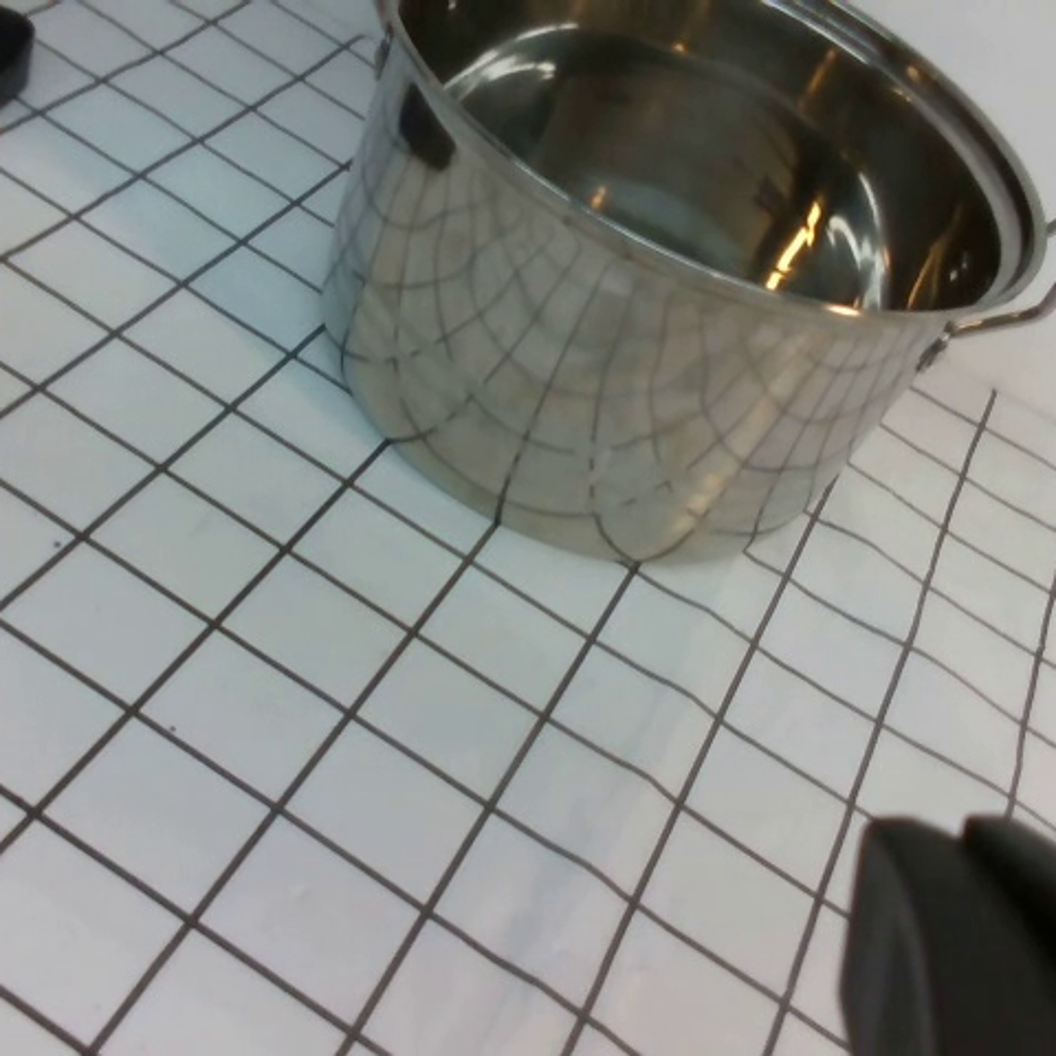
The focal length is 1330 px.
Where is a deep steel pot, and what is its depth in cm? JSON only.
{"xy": [645, 331], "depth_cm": 38.3}
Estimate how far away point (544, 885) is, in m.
0.378
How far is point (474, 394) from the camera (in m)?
0.432
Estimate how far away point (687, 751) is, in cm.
42.6
